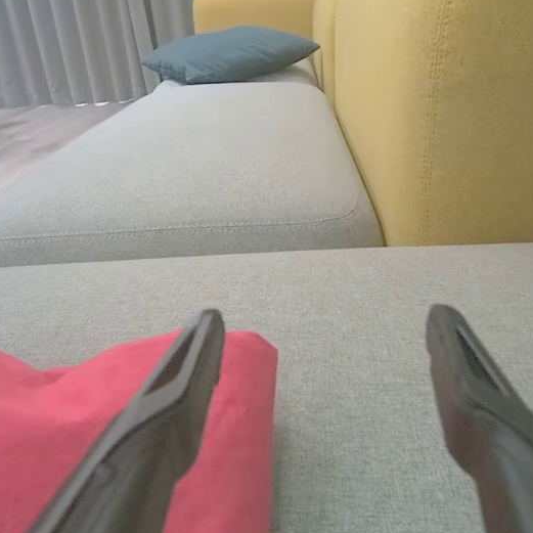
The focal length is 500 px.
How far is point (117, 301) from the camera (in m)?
0.358
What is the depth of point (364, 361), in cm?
28.4
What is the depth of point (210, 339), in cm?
9.9
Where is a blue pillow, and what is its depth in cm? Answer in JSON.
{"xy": [232, 54], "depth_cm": 159.6}
